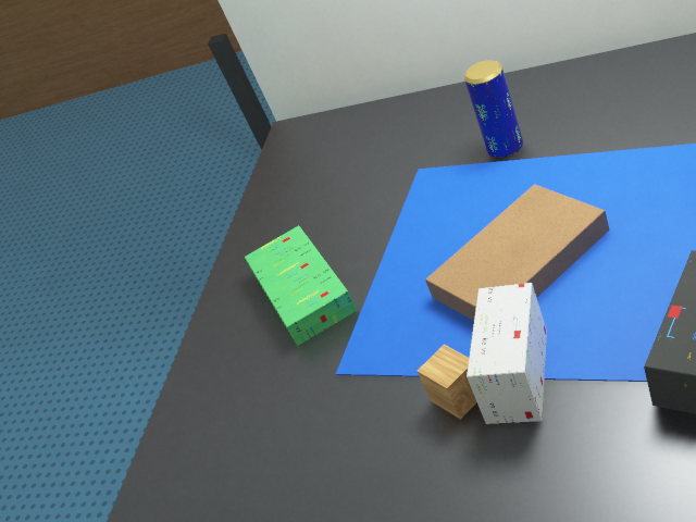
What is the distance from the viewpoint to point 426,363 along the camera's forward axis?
3.180 ft

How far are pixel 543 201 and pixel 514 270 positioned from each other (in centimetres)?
12.2

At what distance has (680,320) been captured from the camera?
882mm

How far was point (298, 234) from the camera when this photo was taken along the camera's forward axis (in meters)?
1.259

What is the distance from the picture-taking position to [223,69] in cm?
275.6

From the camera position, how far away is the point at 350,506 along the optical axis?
93.5 centimetres

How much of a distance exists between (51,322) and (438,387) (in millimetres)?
2089

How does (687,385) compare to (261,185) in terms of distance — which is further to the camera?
(261,185)

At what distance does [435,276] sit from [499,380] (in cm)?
22.9

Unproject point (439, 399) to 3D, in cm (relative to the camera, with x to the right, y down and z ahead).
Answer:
(9.9, 14.9, 97.3)

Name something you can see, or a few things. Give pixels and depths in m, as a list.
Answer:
- can [494, 109]: 1.227 m
- box [300, 285]: 1.174 m
- block [448, 381]: 0.940 m

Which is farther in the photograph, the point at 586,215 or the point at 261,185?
the point at 261,185

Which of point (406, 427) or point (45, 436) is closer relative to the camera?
point (406, 427)

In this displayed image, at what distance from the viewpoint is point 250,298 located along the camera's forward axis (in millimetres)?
1252

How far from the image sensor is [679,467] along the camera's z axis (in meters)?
0.837

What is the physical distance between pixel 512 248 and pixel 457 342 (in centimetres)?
13.5

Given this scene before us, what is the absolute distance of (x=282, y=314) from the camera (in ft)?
3.750

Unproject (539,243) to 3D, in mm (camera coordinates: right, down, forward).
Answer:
(228, -21, 1075)
